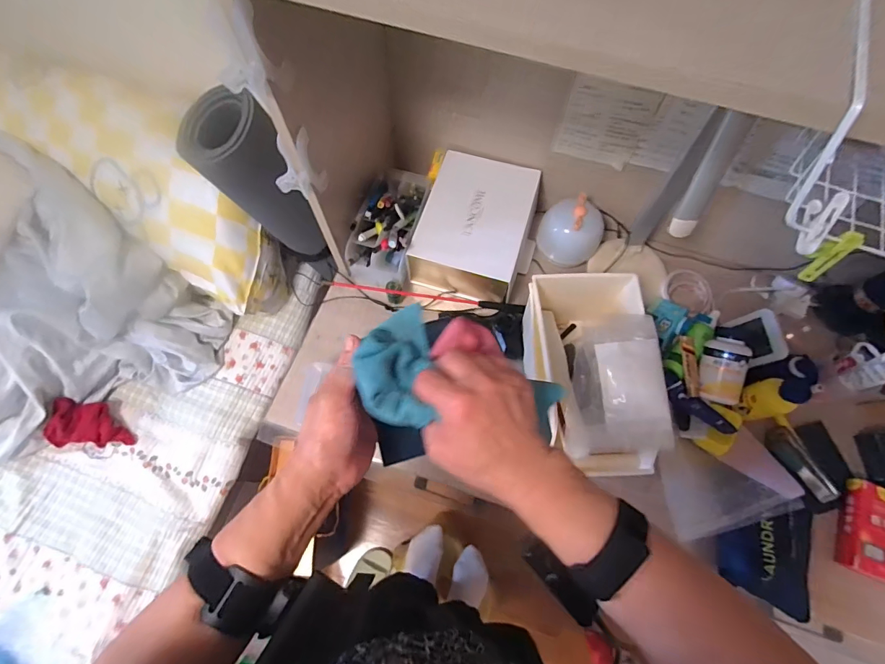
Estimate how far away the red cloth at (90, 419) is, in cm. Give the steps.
Opposite edges: (43, 436), (136, 436)
Actual size ≈ 22.0 cm
Apparent size = 136 - 43 = 93 px
Focal length ≈ 420 px
Distance from the camera = focal length * actual size / apparent size = 420 * 22.0 / 93 = 99.4 cm
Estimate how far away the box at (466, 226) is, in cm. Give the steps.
Opposite edges: (494, 160), (456, 294)
Actual size ≈ 26.0 cm
Apparent size = sqrt((494 - 456)^2 + (294 - 160)^2) = 139 px
Distance from the camera = focal length * actual size / apparent size = 420 * 26.0 / 139 = 78.6 cm
